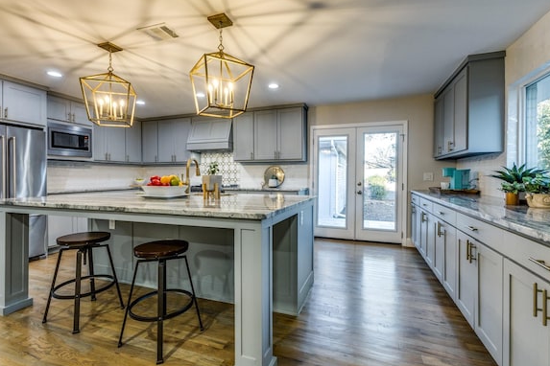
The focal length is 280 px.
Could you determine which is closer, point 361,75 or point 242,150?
point 361,75

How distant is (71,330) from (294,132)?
391cm

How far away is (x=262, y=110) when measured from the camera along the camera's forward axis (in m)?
5.04

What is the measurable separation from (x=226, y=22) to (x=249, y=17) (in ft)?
0.64

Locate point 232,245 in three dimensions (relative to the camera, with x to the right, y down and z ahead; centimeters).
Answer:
(-37, 55, 242)

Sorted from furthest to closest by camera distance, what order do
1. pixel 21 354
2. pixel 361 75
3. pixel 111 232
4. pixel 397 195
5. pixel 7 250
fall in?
pixel 397 195 → pixel 361 75 → pixel 111 232 → pixel 7 250 → pixel 21 354

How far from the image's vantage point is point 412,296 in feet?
8.80

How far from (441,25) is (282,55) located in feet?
4.69

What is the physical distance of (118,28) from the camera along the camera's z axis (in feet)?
7.70

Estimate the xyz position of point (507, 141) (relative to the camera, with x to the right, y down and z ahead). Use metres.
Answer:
(2.32, -0.42, 2.82)

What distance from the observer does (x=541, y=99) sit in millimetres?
2478

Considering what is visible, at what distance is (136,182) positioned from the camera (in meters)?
6.01

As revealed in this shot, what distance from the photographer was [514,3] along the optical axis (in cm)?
207

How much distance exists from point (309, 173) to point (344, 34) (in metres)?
2.85

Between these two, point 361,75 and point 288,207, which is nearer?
point 288,207

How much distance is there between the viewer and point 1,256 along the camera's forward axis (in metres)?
2.27

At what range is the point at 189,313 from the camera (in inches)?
91.1

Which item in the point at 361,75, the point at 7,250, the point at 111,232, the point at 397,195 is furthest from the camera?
the point at 397,195

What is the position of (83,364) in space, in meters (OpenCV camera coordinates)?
(-1.18, 1.12, 1.69)

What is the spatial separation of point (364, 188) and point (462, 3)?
3.09 m

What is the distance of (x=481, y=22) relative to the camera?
2.32 metres

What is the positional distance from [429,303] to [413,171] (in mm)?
2480

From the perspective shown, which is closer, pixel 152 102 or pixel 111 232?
pixel 111 232
